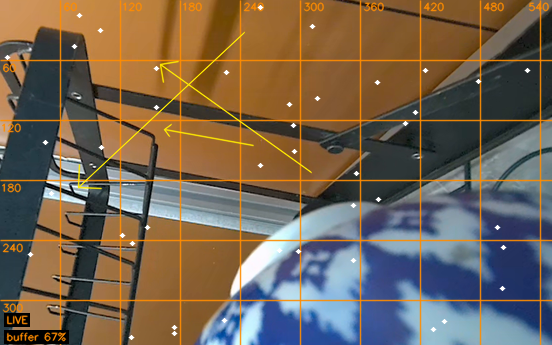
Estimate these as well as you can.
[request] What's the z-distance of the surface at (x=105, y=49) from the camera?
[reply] 0.370 meters
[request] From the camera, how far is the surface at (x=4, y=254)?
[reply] 0.127 meters
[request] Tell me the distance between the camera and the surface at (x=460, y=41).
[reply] 0.368 meters
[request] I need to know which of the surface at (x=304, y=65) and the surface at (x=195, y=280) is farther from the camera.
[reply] the surface at (x=195, y=280)
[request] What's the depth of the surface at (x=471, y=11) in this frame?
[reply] 0.345 meters
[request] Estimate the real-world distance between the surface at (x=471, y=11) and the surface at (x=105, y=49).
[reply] 0.269 meters
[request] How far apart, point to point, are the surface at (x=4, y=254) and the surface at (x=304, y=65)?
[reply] 0.302 meters
